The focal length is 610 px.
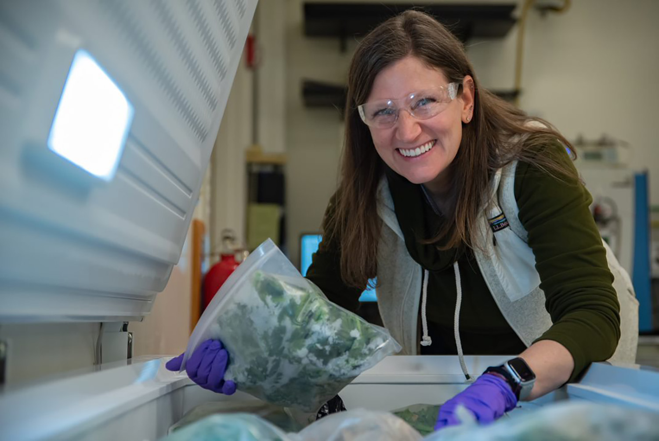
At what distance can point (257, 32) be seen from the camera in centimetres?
443

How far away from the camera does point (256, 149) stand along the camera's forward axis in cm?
404

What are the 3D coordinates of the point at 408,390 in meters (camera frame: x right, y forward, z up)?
(0.13, 1.03, -0.29)

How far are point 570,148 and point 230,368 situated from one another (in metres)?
0.85

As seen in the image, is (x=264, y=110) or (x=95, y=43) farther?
(x=264, y=110)

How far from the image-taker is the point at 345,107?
4.50ft

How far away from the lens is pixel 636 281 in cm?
398

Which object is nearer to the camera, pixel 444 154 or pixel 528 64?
pixel 444 154

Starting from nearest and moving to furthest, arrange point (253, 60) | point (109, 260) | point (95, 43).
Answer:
point (95, 43) → point (109, 260) → point (253, 60)

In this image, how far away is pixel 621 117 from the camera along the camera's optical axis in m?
4.70

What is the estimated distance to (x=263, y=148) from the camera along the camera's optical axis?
4.38 metres

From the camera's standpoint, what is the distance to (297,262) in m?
4.36

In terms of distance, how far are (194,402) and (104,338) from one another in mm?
187

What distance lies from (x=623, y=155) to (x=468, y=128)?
3900 mm

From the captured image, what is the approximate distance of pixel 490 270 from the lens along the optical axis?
1233 millimetres

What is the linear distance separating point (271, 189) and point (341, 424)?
3.48 m

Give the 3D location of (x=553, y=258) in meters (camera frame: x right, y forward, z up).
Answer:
(0.38, 1.03, -0.06)

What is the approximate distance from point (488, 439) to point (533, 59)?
4.69m

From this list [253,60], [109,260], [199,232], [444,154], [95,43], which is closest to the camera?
[95,43]

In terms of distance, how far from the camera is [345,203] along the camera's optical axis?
1.40 m

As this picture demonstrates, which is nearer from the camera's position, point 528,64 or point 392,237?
point 392,237

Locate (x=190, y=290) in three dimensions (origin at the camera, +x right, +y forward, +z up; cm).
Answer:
(-47, 204, -24)

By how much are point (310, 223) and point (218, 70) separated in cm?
366
